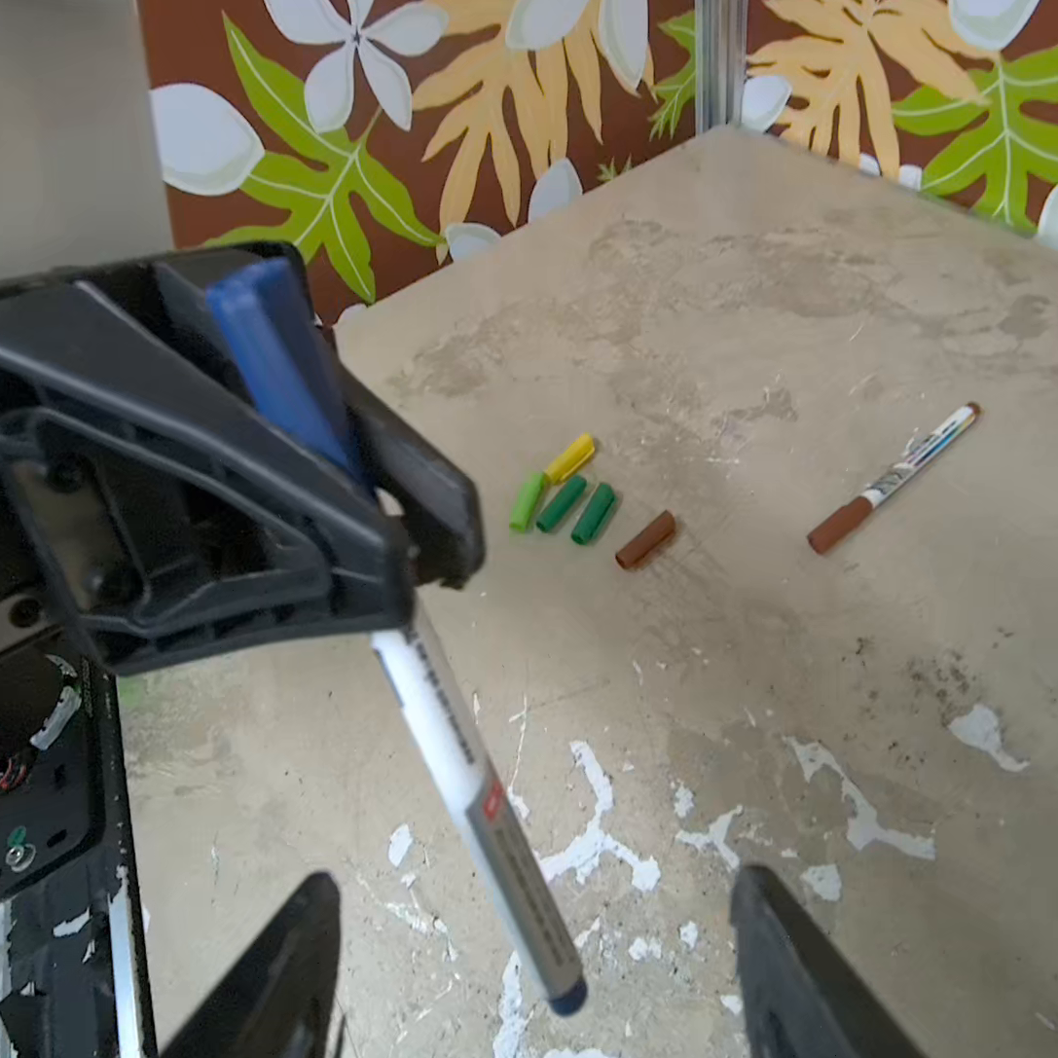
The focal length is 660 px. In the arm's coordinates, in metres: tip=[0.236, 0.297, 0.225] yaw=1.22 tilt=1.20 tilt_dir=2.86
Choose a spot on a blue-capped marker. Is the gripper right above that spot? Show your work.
Blue-capped marker: at (451, 752)
Where the gripper would land: (564, 967)
Offset right in the image: about -0.012 m
Offset up in the image: about 0.023 m
Image right, in the arm's axes = (cos(yaw), sin(yaw)) = (cos(1.22), sin(1.22)) = (0.344, 0.939)
Image up, in the arm's axes = (-sin(yaw), cos(yaw)) = (-0.939, 0.344)
Move = offset right * image right + offset up * image up = -0.012 * (0.344, 0.939) + 0.023 * (-0.939, 0.344) = (-0.026, -0.003) m
New position = tip + move = (0.236, 0.297) + (-0.026, -0.003) = (0.210, 0.294) m
Length of the move = sqrt((-0.026)^2 + (-0.003)^2) = 0.026 m
Lined up (within 0.02 m)? 0.026 >= 0.02, so no
